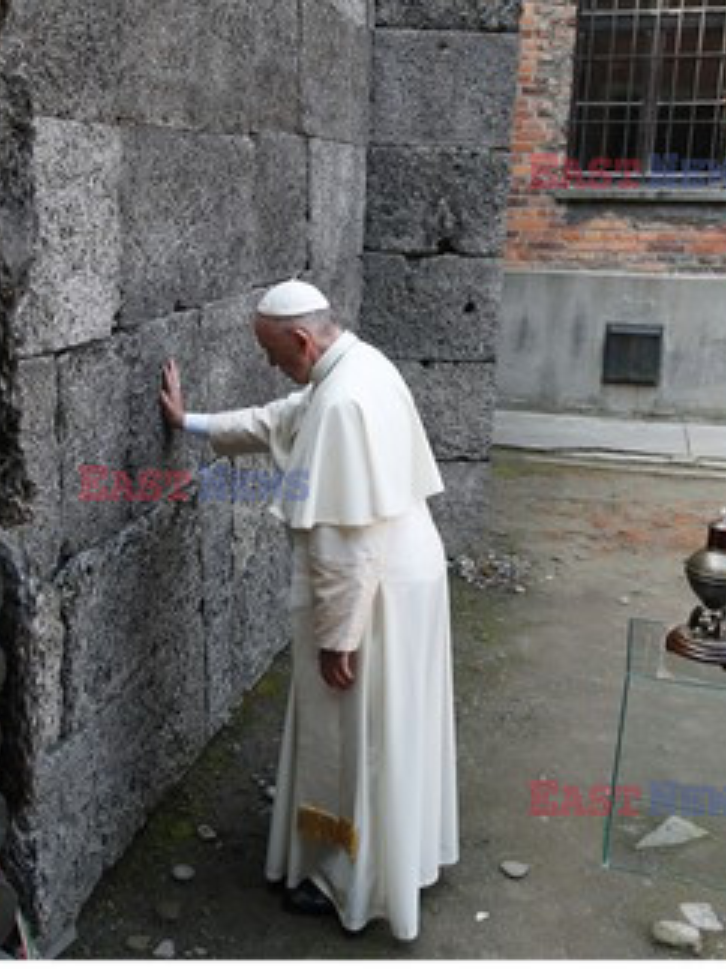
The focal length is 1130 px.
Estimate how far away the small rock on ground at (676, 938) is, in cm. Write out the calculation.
Edges: (650, 929), (703, 941)
Actual size ≈ 16.0 cm
Size in pixels = √((703 − 650)² + (941 − 929)²) = 54 px
Distance from the camera = focal length × actual size ÷ size in pixels = 1130 × 16.0 ÷ 54 = 334.8 cm
